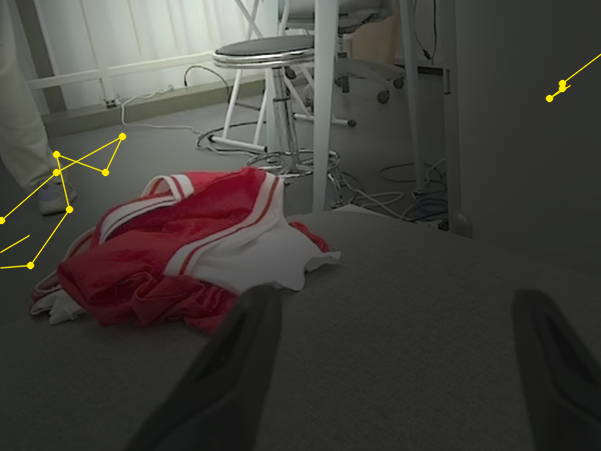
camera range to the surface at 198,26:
3.32 meters.
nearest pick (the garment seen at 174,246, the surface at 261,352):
The surface at 261,352.
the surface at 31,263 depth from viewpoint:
1.60 meters.
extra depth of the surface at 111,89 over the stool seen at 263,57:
1.60 meters.
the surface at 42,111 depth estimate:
2.90 meters.
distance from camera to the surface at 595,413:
0.07 meters.
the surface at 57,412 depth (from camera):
0.38 meters.
